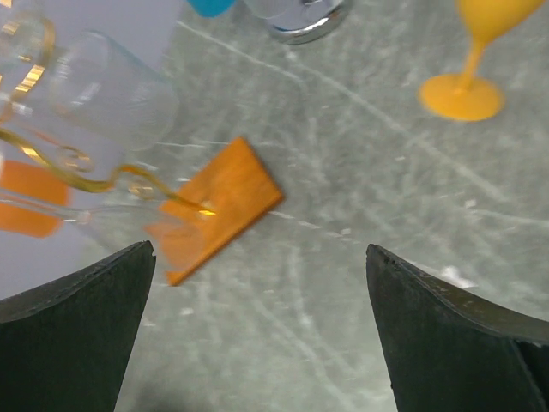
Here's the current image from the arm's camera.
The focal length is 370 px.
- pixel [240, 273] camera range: 0.514m
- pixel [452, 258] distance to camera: 0.404m
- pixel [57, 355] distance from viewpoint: 0.084m
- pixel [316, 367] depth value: 0.440m
